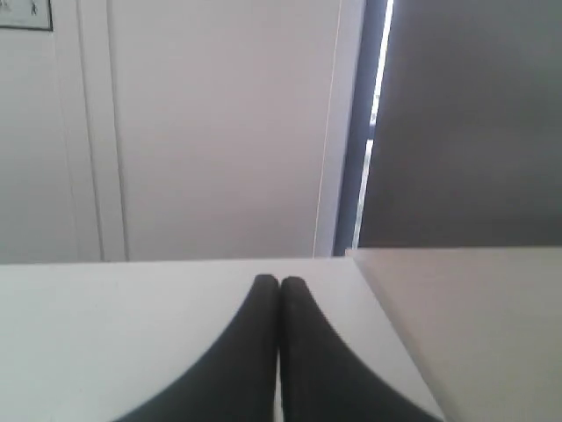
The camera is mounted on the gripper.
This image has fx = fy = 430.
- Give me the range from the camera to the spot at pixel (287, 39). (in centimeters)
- Roughly 91.1cm.
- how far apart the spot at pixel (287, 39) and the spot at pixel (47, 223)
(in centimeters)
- I'd say 67.4cm.
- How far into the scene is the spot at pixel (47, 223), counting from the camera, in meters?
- Looks like 0.990m.
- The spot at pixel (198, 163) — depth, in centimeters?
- 97.6cm.
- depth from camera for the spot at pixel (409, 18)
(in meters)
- I'd say 0.877m.
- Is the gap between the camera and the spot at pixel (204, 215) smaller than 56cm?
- no
